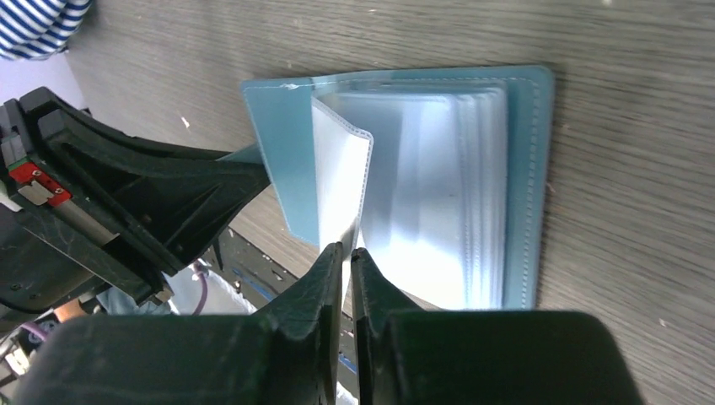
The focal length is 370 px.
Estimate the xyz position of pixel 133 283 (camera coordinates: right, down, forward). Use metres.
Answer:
(-0.108, 0.038, 0.179)

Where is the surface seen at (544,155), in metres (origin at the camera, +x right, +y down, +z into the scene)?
(0.061, -0.016, 0.116)

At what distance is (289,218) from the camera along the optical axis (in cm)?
23.3

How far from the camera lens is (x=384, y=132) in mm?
136

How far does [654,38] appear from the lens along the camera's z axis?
0.289 feet

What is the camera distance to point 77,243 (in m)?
0.152

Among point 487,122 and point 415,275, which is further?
point 415,275

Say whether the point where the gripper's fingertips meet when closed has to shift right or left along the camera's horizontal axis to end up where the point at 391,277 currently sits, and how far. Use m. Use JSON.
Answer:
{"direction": "right", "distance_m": 0.021}

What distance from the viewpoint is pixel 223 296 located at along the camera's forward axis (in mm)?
473

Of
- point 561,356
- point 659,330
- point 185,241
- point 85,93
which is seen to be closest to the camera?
point 561,356

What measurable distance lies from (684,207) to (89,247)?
0.213 meters

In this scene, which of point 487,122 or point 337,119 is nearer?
point 487,122

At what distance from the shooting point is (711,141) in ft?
0.295

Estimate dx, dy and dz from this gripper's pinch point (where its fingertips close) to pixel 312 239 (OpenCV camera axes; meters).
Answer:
(-0.022, 0.002, 0.079)

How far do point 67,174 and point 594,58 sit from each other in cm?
18.8

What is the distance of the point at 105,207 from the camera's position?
160 millimetres

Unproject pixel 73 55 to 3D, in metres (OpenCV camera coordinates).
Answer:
(-0.344, -0.187, 0.445)

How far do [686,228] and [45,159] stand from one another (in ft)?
0.698

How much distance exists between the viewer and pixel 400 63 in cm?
14.0

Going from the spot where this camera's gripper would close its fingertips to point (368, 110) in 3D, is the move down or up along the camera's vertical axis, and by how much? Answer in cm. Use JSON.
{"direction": "up", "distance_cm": 5.4}

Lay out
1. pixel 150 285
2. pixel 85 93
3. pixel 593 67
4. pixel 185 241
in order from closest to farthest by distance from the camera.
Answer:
pixel 593 67, pixel 150 285, pixel 185 241, pixel 85 93

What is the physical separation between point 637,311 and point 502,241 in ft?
0.158

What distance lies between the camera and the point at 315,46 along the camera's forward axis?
16.6 centimetres

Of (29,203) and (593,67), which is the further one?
(29,203)

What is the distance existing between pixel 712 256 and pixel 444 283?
0.083 metres

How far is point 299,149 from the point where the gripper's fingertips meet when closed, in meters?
0.073
